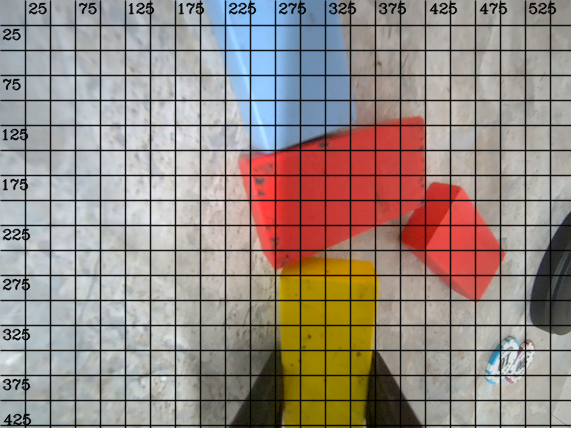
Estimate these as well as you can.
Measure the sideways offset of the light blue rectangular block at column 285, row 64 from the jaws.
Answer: left: 0.010 m
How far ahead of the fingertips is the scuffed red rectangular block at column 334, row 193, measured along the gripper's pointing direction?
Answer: 0.005 m
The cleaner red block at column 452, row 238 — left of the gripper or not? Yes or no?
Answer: no
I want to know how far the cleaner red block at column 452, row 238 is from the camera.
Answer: 0.105 m
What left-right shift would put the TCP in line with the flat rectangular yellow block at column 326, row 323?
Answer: right: 0.001 m
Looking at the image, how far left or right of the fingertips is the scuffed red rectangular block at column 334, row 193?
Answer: right: 0.003 m
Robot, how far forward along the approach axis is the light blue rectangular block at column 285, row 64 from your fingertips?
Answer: 0.005 m
